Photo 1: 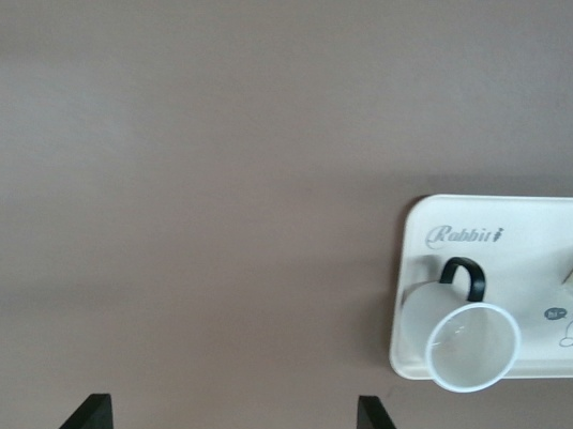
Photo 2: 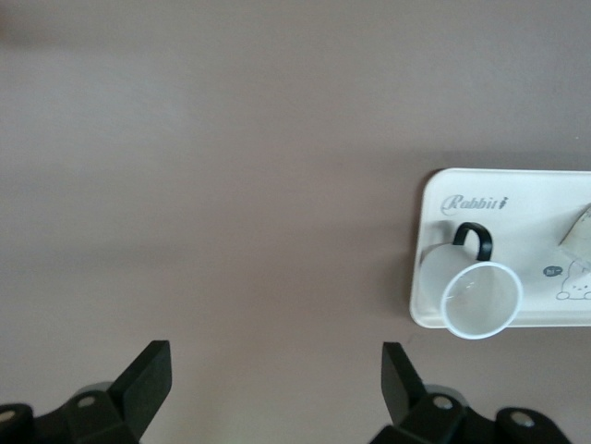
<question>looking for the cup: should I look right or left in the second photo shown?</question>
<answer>right</answer>
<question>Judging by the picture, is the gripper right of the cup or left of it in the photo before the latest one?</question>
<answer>left</answer>
